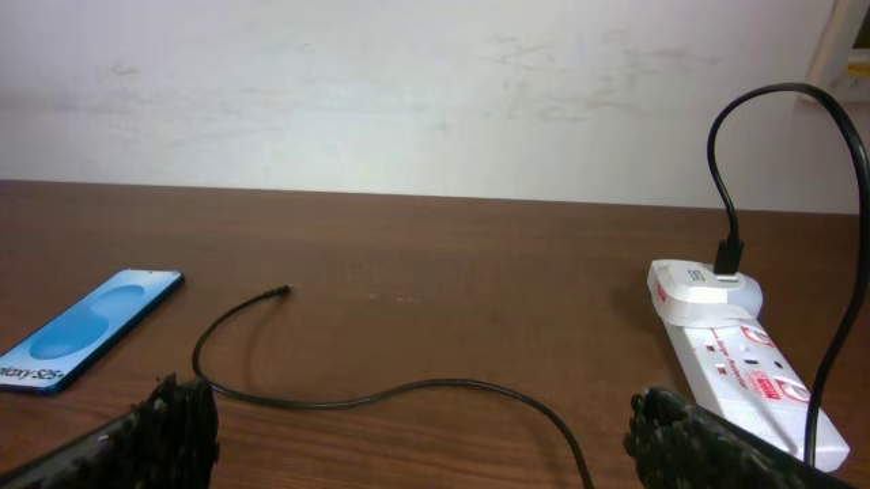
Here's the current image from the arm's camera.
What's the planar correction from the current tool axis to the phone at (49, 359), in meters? The gripper should go 0.304 meters left and 0.157 meters down.
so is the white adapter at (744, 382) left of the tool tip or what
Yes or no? no
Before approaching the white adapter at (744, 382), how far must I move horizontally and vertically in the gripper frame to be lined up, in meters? It's 0.204 meters right and 0.131 meters down.
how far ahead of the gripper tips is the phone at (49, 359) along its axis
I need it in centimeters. 20.3 centimeters forward.
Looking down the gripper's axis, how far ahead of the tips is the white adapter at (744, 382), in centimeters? About 15.2 centimeters.
